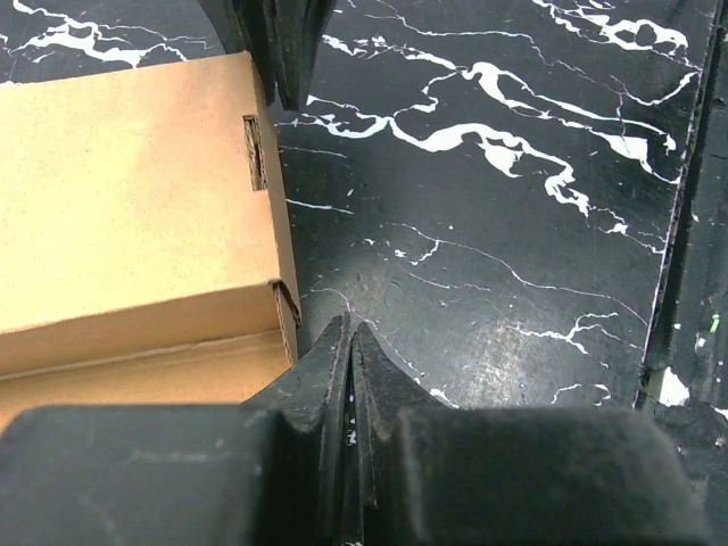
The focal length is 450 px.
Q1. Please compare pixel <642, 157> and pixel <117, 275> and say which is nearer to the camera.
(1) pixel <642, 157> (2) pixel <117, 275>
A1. 2

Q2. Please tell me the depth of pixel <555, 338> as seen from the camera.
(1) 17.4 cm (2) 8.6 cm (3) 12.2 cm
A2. 1

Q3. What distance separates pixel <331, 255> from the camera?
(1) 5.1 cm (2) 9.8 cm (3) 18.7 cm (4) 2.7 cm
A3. 3

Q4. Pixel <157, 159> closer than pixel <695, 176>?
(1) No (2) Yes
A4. 2

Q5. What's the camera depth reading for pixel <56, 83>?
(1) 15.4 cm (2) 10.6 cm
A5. 1

